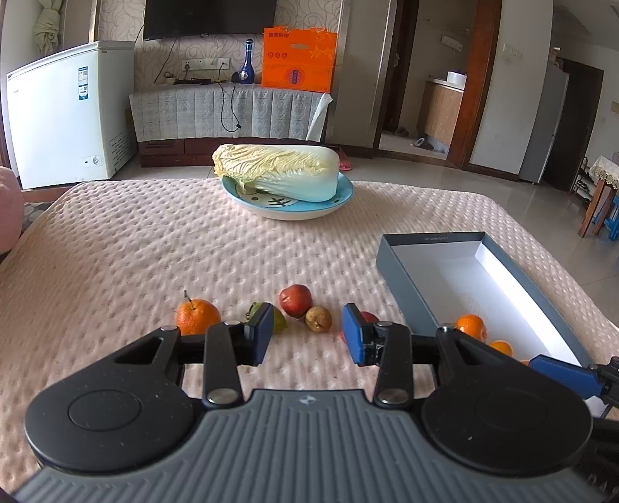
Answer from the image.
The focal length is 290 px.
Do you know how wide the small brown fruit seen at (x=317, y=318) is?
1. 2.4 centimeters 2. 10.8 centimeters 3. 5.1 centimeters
1
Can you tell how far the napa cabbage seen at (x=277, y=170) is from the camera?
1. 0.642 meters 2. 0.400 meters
2
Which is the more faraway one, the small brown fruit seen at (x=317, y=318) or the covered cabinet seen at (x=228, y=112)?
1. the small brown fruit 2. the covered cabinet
2
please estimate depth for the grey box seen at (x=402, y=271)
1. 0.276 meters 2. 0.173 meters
1
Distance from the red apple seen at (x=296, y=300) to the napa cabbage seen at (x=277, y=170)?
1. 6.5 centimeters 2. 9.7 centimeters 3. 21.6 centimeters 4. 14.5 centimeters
3
